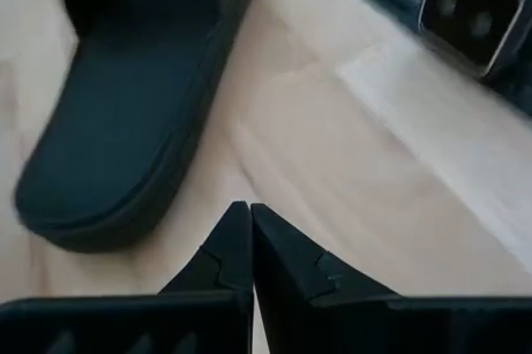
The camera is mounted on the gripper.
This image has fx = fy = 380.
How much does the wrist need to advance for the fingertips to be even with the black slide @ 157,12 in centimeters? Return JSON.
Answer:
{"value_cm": 15.2}
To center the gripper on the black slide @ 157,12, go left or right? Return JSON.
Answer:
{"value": "left"}
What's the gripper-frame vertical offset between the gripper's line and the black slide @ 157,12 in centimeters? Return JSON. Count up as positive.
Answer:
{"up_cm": 5.7}
